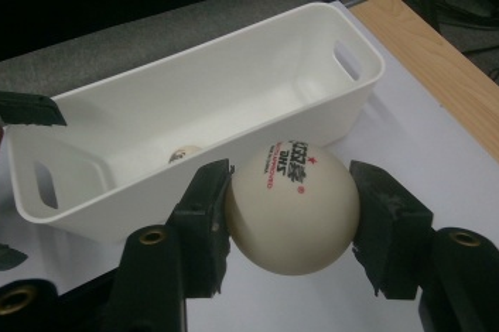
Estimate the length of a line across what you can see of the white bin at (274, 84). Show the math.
Real size ≈ 27.6 cm
Edges: (15, 194), (381, 60)
Size in the image = √((381 − 15)² + (194 − 60)²) = 390 px
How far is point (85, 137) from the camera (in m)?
0.273
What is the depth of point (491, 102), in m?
0.357
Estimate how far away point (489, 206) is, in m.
0.284
